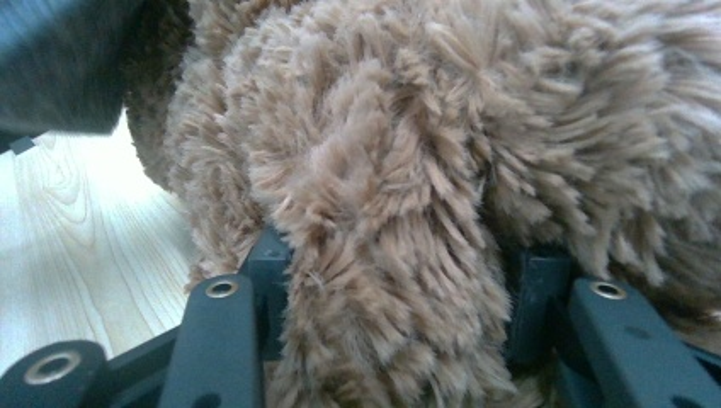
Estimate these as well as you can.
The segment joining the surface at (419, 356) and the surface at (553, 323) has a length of 3 cm.
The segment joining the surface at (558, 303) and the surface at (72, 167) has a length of 40 cm.
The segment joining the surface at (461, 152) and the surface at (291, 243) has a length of 4 cm.
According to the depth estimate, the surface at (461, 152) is 7 cm from the camera.
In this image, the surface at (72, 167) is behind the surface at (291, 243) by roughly 26 cm.
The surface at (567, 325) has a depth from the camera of 7 cm.
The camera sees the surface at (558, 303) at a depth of 7 cm.
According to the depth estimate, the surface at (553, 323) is 7 cm from the camera.
